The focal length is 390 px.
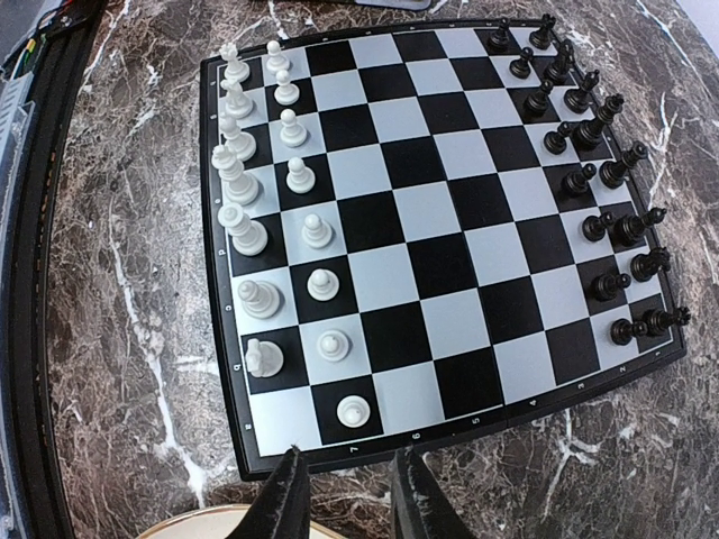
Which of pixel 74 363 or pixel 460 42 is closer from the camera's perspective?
pixel 74 363

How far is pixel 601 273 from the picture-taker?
195mm

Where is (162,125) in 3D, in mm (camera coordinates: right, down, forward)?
(-138, -107, 248)

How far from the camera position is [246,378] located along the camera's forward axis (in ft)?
0.618

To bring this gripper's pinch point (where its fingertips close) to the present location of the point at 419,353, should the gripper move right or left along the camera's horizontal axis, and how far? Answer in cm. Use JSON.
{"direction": "right", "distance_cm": 3.5}

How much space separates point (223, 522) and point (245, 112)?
23.9cm

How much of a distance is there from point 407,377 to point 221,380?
0.314ft

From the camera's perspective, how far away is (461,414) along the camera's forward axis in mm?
181

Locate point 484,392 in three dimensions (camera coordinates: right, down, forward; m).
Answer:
(0.069, 0.062, 0.183)

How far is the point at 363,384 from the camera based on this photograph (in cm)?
18.6

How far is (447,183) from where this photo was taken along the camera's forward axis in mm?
210

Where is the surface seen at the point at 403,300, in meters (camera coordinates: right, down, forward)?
(0.028, 0.015, 0.195)

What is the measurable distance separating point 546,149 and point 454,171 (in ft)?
0.220

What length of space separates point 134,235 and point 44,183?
12.0 cm

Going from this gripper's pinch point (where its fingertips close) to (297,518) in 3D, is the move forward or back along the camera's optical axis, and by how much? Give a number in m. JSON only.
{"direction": "back", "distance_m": 0.021}

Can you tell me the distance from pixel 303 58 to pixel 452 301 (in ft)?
0.616

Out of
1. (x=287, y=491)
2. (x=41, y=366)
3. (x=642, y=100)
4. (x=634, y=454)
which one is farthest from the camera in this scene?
(x=642, y=100)

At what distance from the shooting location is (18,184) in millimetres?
243

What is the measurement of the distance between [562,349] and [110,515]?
296mm

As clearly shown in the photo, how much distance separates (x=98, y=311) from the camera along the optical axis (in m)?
0.216

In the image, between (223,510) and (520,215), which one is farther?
(520,215)

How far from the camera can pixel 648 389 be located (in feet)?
0.628

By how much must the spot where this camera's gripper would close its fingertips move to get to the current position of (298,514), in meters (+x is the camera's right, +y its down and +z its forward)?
(-0.012, 0.002, -0.020)

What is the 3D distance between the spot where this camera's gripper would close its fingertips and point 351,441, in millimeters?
92

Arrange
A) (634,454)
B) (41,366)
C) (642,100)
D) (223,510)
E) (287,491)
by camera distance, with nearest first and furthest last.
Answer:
(287,491) < (223,510) < (634,454) < (41,366) < (642,100)

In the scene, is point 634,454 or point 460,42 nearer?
point 634,454

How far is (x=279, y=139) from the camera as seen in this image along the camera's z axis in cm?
22.1
